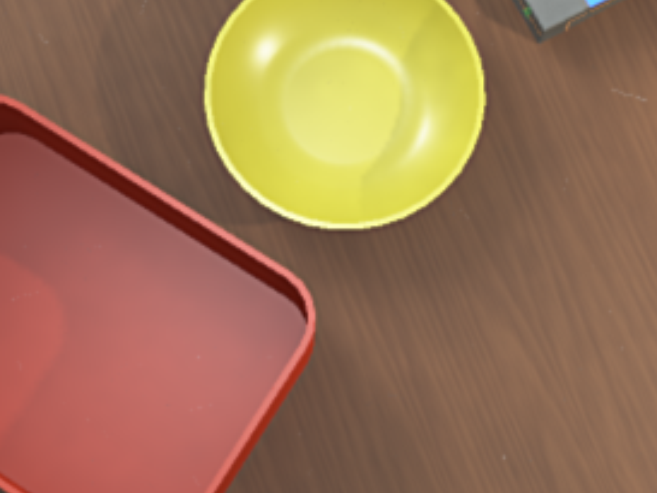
range to the bowl at pixel (345, 94) = 39.3 inches
the bin at pixel (66, 330) z-depth = 38.3 inches
depth at point (232, 340) = 38.3 inches
the bin at pixel (66, 330) / the bowl at pixel (345, 94) distance = 8.0 inches
range point (480, 80) to point (30, 152) = 10.0 inches
